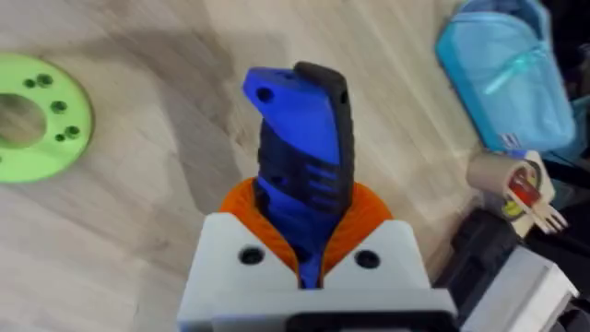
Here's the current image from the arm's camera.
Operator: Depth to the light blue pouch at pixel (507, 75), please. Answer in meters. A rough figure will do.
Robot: 0.37 m
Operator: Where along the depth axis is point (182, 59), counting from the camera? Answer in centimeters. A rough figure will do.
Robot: 28 cm
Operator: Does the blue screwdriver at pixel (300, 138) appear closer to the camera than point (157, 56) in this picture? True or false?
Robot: true
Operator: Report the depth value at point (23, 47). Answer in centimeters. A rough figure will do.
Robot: 23 cm
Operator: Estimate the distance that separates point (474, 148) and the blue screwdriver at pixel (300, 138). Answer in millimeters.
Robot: 427 mm
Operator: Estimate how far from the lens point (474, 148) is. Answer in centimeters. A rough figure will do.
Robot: 49 cm
